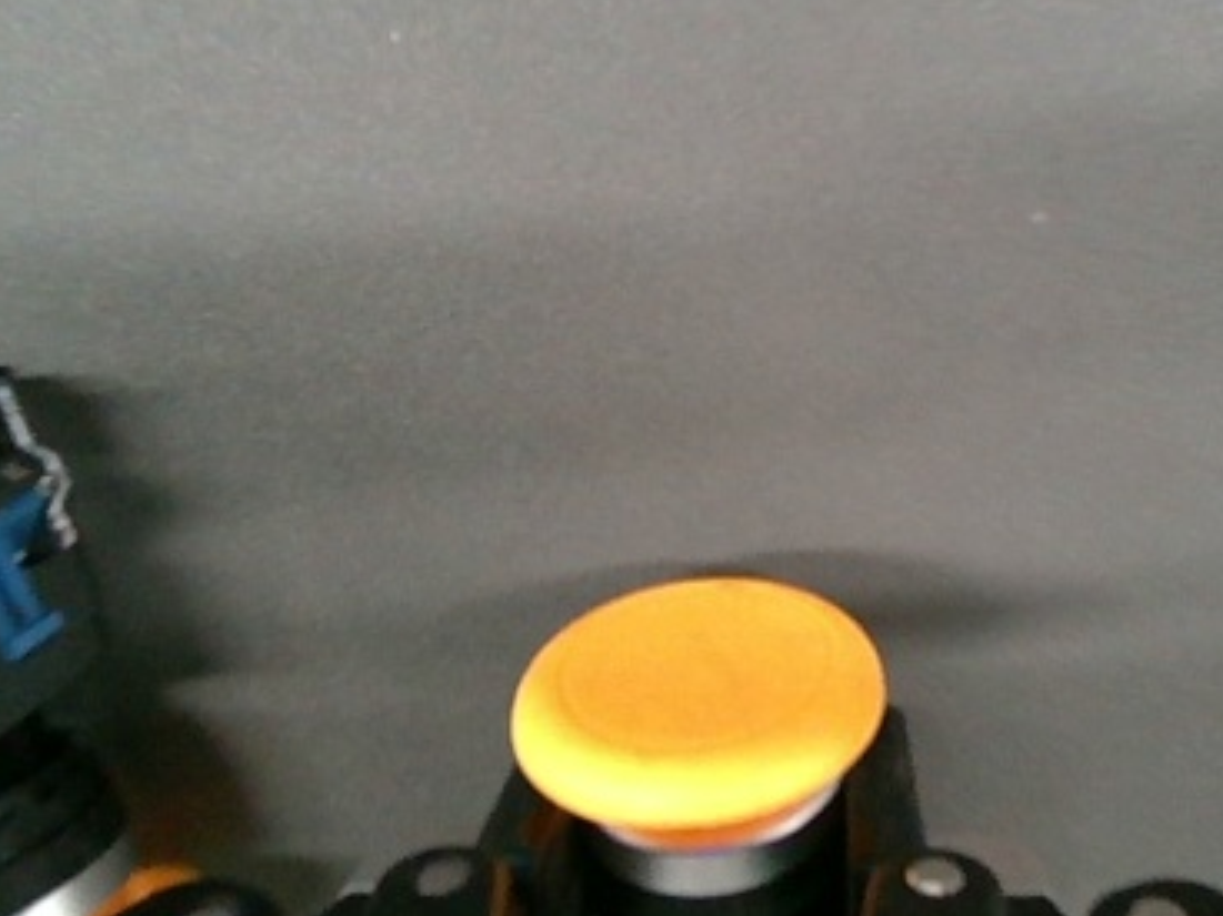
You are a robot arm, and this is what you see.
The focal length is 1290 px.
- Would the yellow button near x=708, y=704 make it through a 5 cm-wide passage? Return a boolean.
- True
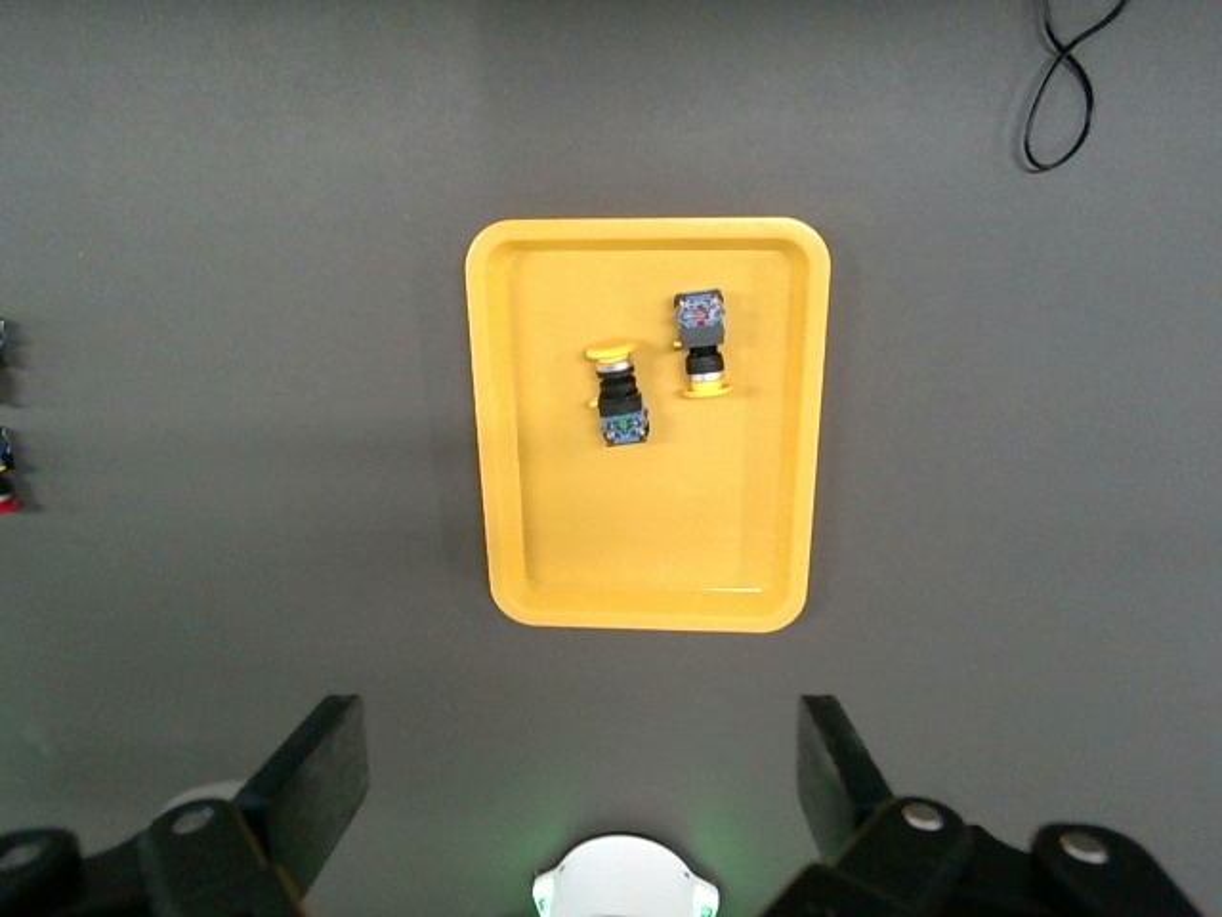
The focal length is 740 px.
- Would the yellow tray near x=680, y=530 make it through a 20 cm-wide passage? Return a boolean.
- False
